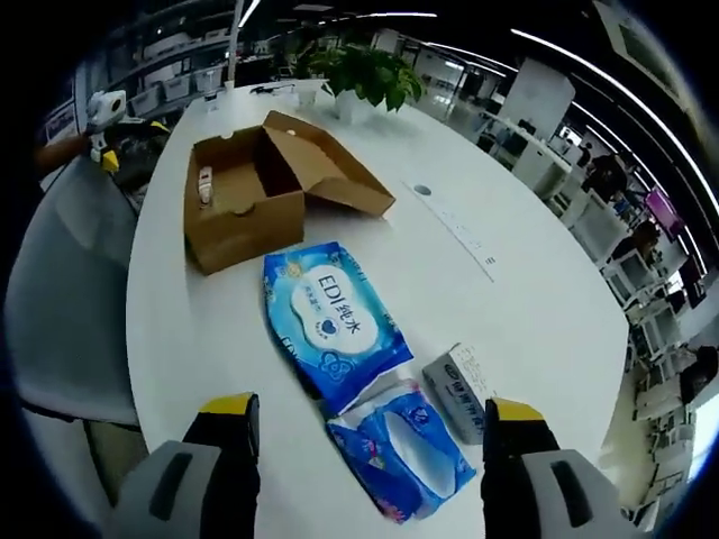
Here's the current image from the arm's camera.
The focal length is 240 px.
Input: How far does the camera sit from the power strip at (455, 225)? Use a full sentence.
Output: In camera coordinates, the power strip at (455, 225) has a depth of 43.7 cm.
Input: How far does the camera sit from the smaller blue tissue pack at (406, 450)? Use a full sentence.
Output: In camera coordinates, the smaller blue tissue pack at (406, 450) has a depth of 16.0 cm.
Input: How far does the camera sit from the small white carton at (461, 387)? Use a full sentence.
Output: In camera coordinates, the small white carton at (461, 387) has a depth of 21.0 cm.
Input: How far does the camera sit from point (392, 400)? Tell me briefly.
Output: In camera coordinates, point (392, 400) has a depth of 19.4 cm.
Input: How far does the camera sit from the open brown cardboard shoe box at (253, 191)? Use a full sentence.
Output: In camera coordinates, the open brown cardboard shoe box at (253, 191) has a depth of 37.2 cm.
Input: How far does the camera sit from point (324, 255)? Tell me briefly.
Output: In camera coordinates, point (324, 255) has a depth of 28.4 cm.
